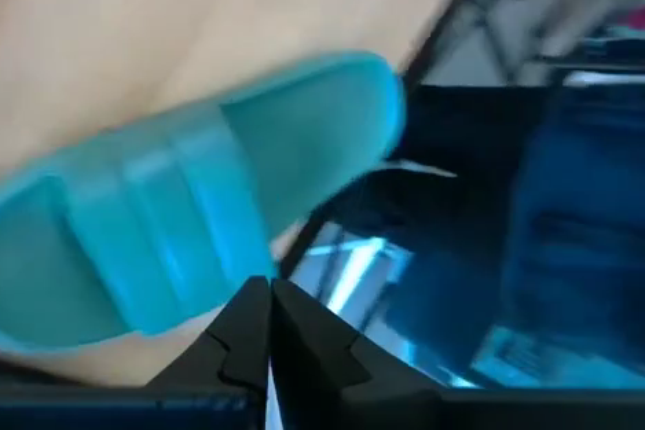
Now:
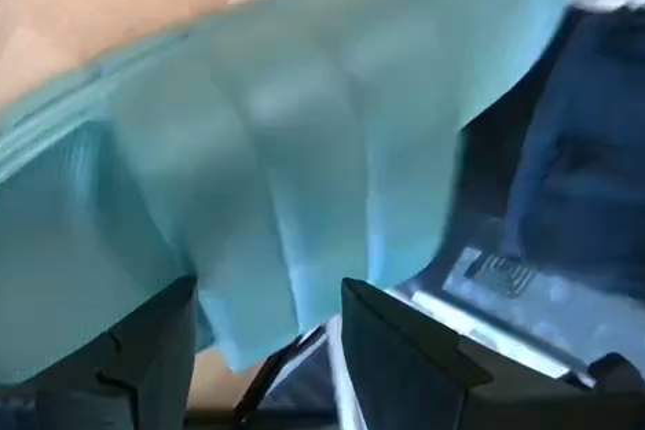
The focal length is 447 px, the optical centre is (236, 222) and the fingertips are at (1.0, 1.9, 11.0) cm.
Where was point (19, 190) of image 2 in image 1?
[10, 211]
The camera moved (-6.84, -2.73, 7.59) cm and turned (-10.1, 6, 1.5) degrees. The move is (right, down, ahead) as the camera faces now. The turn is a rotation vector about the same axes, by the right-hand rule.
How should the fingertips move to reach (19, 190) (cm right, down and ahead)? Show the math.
In image 1: (10, 211)
Lens distortion: small
Without the rotation = (10, 211) rotated by (10.1, -6, -1.5) degrees = (-59, 135)
Shift in x = -59 - 19 = -78 px
Pixels from centre = -59 - 236 = -295 px
Depth = (focal length * move right - pixels from centre * move ahead) / shift = (447 * (-6.84) - (-295) * 7.59) / (-78) = (-3057.48 - (-2239.05)) / (-78) = -818.43 / (-78) = 10.5 cm
Right of the camera = (x - centre x) * depth / focal length = (19 - 236) * 10.5 / 447 = -5.1 cm
Down from the camera = (y - centre y) * depth / focal length = (190 - 222) * 10.5 / 447 = -0.8 cm
From the fingertips = (right, down, depth) - fingertips = (-5.1, -0.8, 10.5) - (1.0, 1.9, 11.0) = (-6.1, -2.7, -0.5) cm
Between the fingers? no
